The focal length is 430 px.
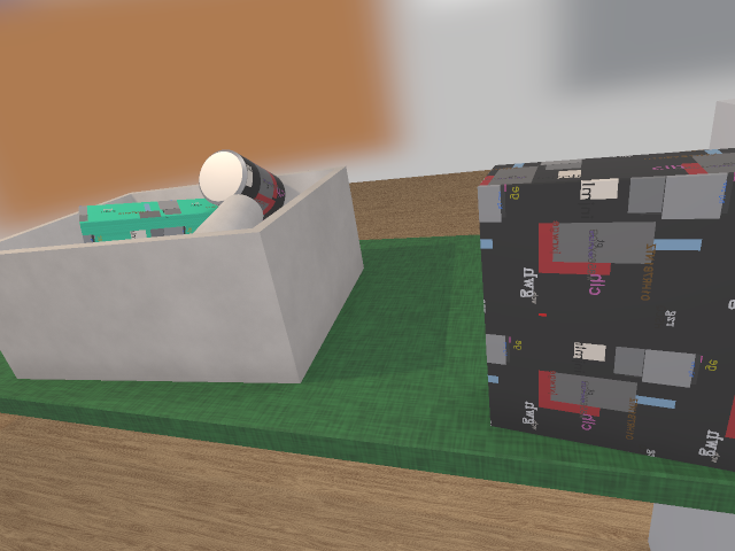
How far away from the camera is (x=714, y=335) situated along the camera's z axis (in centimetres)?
25.8

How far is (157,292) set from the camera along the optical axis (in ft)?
1.461

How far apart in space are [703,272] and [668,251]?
0.071 ft

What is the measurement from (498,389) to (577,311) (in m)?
0.092

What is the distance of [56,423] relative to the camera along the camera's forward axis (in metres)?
1.743

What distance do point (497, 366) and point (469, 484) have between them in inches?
39.74

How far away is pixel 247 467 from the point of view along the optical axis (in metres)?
1.368

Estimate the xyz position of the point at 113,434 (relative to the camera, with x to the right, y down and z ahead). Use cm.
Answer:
(-95.9, 60.0, 162.2)

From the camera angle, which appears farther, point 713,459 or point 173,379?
point 173,379

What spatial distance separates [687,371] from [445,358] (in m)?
0.220

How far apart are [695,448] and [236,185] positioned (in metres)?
0.523

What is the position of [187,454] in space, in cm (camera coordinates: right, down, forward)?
(-61.2, 60.8, 146.6)

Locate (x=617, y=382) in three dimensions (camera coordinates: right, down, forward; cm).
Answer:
(17.2, 7.4, 29.7)

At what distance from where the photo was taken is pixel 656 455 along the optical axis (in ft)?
1.010

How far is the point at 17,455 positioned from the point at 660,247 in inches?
83.07

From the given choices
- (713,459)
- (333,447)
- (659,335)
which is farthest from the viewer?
(333,447)

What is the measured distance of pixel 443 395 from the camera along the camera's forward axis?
15.91 inches

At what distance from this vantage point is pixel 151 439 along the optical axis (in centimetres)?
156.5

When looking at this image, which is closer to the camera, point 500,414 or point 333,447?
point 500,414

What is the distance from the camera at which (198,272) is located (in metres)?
0.423

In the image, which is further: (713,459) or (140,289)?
(140,289)

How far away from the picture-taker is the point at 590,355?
0.296m

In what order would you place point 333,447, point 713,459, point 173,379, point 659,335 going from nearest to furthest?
point 659,335
point 713,459
point 333,447
point 173,379
